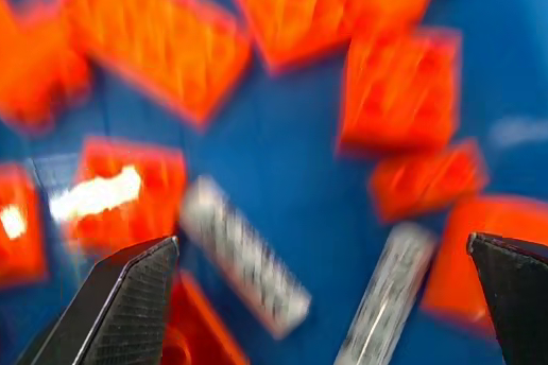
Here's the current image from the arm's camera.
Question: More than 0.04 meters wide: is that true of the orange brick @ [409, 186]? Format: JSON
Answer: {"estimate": false}

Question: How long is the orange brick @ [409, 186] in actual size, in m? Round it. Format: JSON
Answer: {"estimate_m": 0.04}

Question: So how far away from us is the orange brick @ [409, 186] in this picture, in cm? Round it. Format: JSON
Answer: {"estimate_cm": 13}

